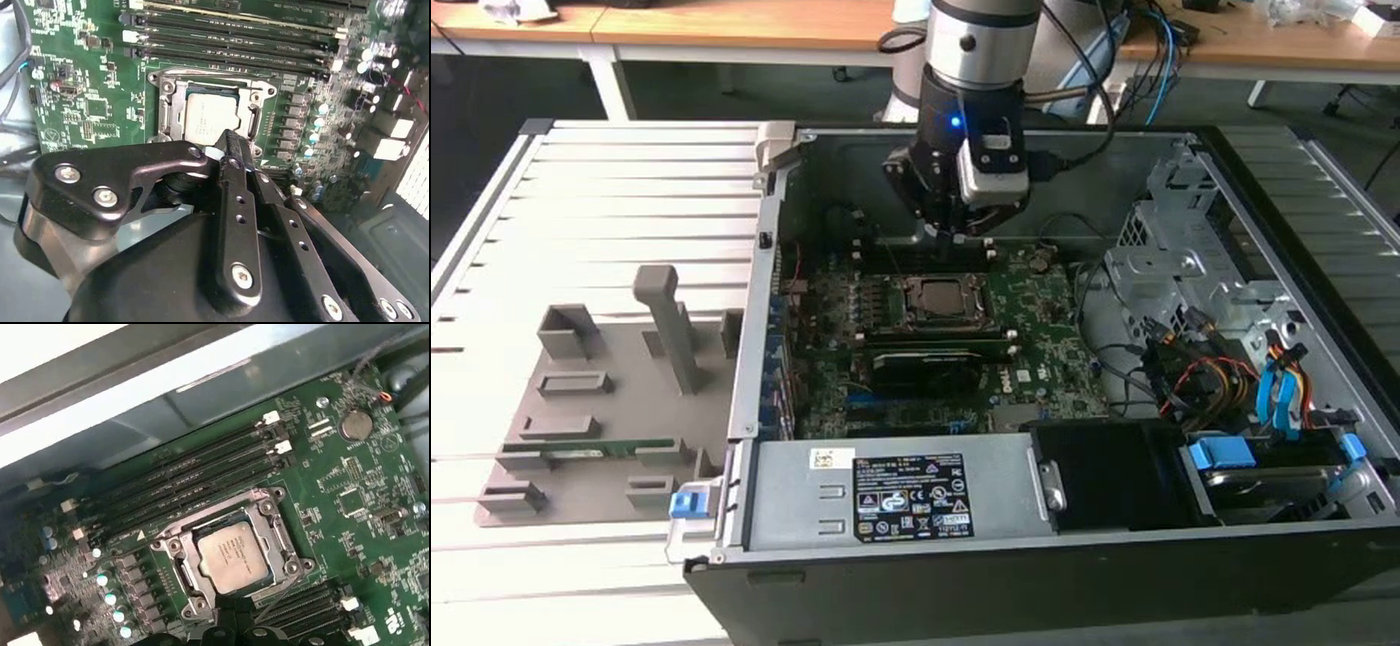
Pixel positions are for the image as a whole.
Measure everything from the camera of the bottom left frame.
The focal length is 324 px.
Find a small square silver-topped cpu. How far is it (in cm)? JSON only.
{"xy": [231, 558], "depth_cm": 22.6}
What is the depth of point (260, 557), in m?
0.23
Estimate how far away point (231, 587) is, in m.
0.23
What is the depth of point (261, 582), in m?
0.23
